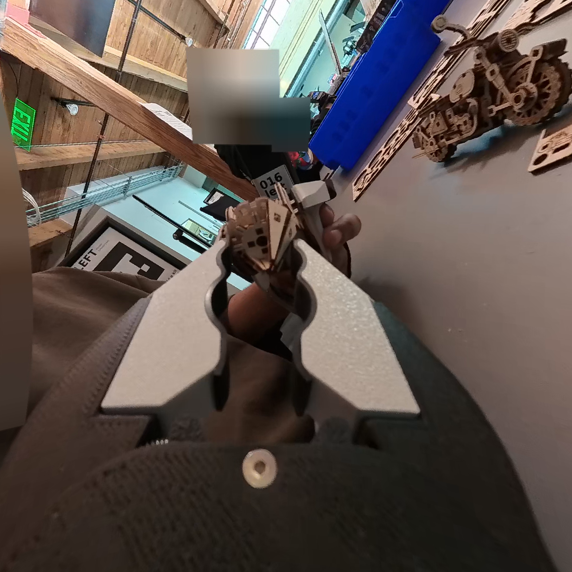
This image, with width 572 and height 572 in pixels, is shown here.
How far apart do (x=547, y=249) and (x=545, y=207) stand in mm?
28

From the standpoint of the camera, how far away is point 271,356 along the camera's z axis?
1.185 ft

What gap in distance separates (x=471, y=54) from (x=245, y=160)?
1.033 feet

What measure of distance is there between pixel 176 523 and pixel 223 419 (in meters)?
0.25

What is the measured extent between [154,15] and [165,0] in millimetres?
297

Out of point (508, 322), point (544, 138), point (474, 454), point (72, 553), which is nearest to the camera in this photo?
point (72, 553)

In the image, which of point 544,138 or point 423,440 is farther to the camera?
point 544,138

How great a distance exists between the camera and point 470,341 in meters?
0.15

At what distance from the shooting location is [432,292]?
19.5 cm

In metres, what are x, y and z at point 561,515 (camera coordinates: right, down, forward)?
(0.078, 0.065, 0.096)

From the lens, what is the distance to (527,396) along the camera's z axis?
119 millimetres

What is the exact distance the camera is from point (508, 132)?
212 mm

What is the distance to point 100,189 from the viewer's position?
3.93 metres

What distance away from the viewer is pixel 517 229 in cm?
16.2

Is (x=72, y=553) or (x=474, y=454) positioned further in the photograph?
(x=474, y=454)

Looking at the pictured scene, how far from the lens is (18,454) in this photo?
2.09 inches

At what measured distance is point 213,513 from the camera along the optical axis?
4.6 cm

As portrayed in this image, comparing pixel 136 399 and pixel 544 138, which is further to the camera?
pixel 544 138

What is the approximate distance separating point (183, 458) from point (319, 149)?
63.7cm

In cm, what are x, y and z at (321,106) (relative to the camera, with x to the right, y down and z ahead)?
(11.8, -63.6, 100.9)

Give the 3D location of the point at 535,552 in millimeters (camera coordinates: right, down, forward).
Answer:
(37, 40, 51)

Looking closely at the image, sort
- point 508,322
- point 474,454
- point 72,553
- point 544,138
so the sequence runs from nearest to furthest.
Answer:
point 72,553
point 474,454
point 508,322
point 544,138

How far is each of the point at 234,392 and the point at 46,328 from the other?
193 mm
